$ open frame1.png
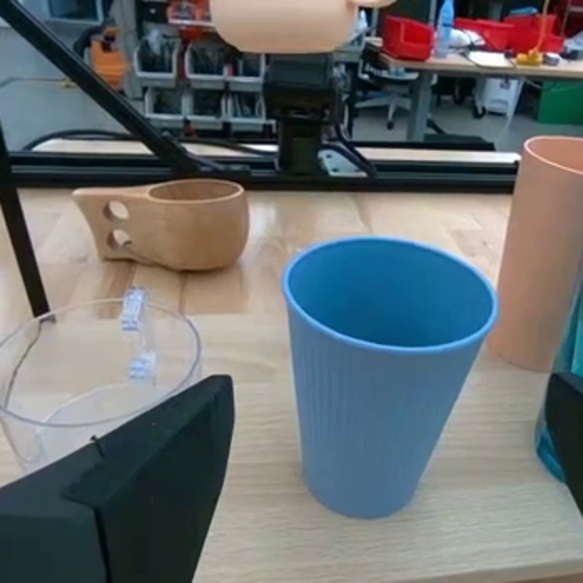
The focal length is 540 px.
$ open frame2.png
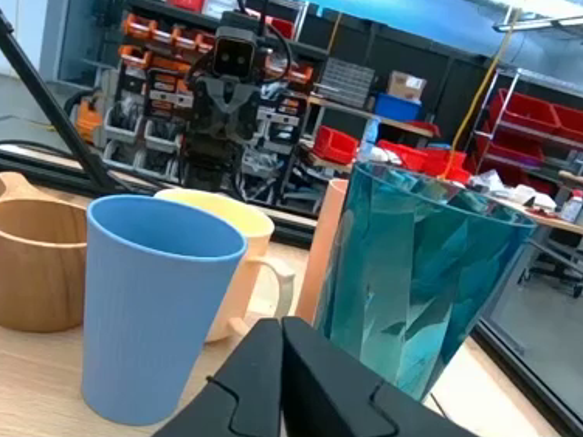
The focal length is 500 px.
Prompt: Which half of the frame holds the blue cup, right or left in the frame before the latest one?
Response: right

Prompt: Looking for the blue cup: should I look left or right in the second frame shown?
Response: left

